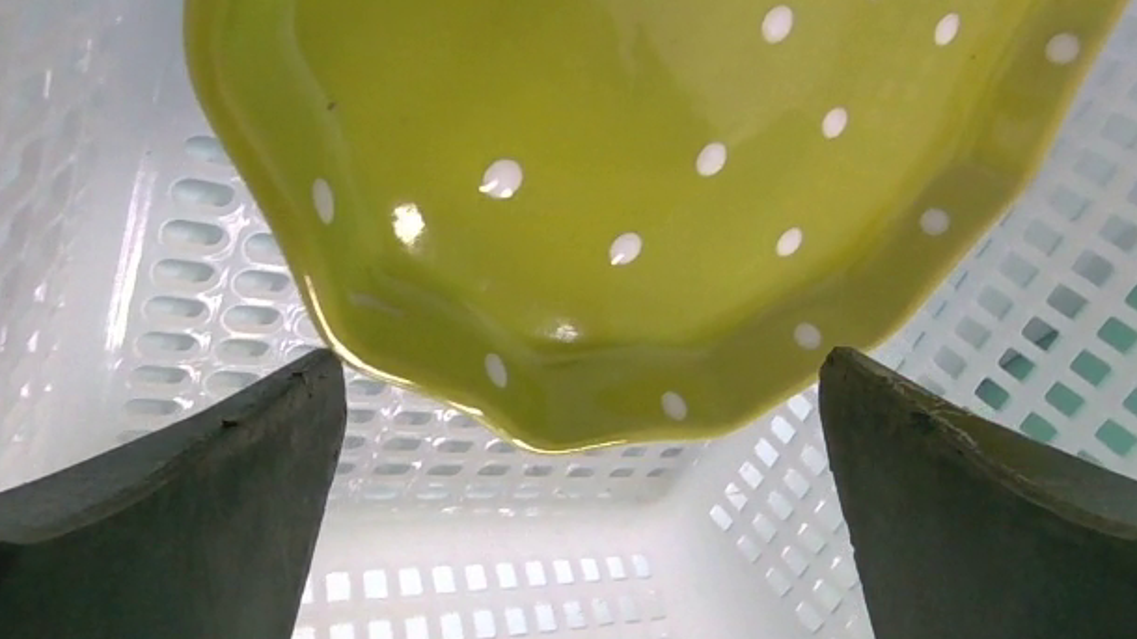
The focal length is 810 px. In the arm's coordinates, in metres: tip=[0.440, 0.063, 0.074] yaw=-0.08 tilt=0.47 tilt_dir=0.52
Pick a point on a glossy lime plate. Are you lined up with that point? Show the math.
Glossy lime plate: at (636, 69)
Going straight down, the gripper lands at: (538, 293)
Offset right in the picture ~ 0.024 m
Offset up in the picture ~ 0.043 m
Picture right, in the arm's axes = (cos(yaw), sin(yaw)) = (cos(-0.08), sin(-0.08)) = (0.997, -0.080)
Picture up, in the arm's axes = (-sin(yaw), cos(yaw)) = (0.080, 0.997)
Move = offset right * picture right + offset up * picture up = 0.024 * (0.997, -0.080) + 0.043 * (0.080, 0.997) = (0.027, 0.041) m
Target = tip + move = (0.440, 0.063) + (0.027, 0.041) = (0.467, 0.104) m
Distance to move = sqrt(0.027**2 + 0.041**2) = 0.049 m
Lined up (within 0.02 m)? 0.049 >= 0.02, so no
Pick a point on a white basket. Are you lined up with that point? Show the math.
White basket: at (43, 297)
Going straight down, the gripper lands at: (538, 293)
Offset right in the picture ~ -0.090 m
Offset up in the picture ~ 0.010 m
Picture right, in the arm's axes = (cos(yaw), sin(yaw)) = (cos(-0.08), sin(-0.08)) = (0.997, -0.080)
Picture up, in the arm's axes = (-sin(yaw), cos(yaw)) = (0.080, 0.997)
Move = offset right * picture right + offset up * picture up = -0.090 * (0.997, -0.080) + 0.010 * (0.080, 0.997) = (-0.089, 0.017) m
Target = tip + move = (0.440, 0.063) + (-0.089, 0.017) = (0.351, 0.080) m
Distance to move = sqrt((-0.089)**2 + 0.017**2) = 0.091 m
Lined up (within 0.02 m)? 0.091 >= 0.02, so no
